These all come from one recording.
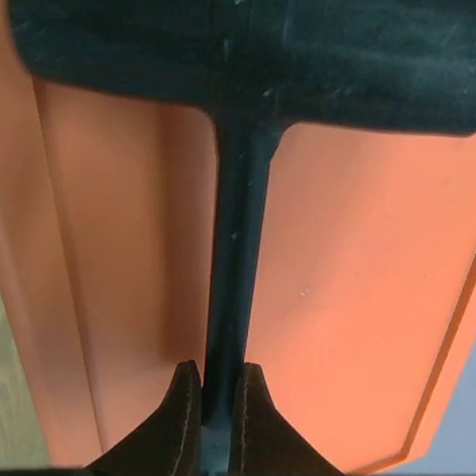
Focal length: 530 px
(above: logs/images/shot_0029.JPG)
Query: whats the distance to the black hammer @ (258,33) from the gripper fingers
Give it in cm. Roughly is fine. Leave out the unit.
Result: 9
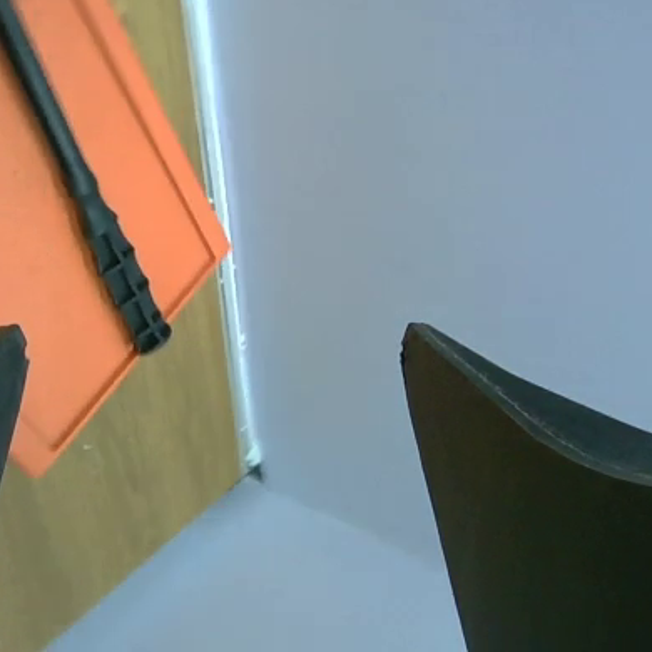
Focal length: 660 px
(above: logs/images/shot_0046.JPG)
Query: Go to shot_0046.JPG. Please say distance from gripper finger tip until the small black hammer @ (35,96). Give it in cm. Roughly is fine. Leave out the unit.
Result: 16
